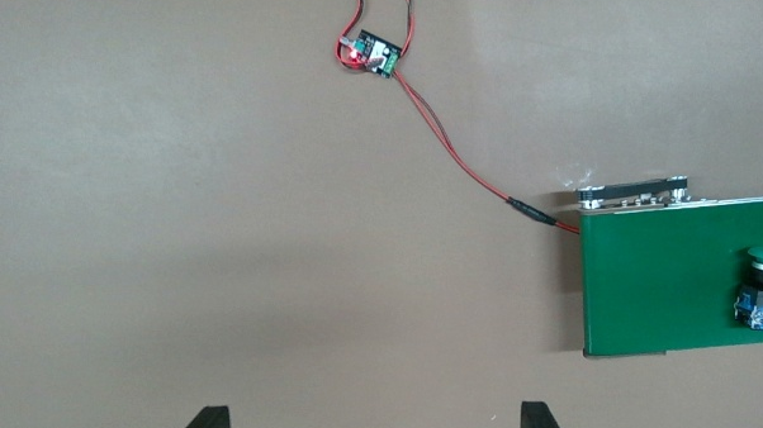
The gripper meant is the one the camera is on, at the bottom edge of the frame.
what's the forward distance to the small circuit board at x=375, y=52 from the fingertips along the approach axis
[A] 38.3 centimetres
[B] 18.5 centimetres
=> [A]
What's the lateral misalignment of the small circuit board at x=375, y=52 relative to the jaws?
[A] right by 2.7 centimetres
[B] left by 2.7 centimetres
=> [B]
